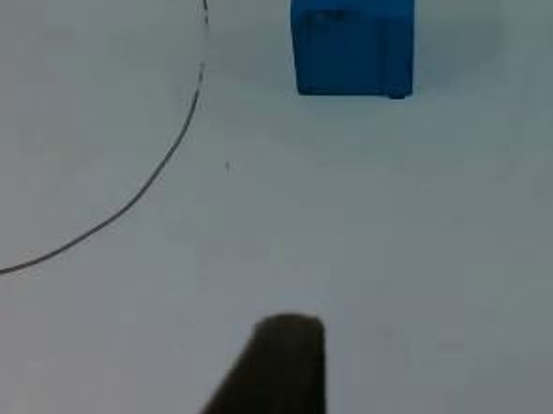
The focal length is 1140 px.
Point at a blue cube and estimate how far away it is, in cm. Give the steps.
Location: (353, 15)
Edge pixels: (291, 14), (413, 14)
Apparent size = 413 - 291 = 122 px
Actual size ≈ 4.8 cm
Depth = focal length × actual size / apparent size = 1140 × 4.8 / 122 = 44.9 cm
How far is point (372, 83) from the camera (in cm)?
47.7
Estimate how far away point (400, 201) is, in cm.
44.9
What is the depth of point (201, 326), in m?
0.42
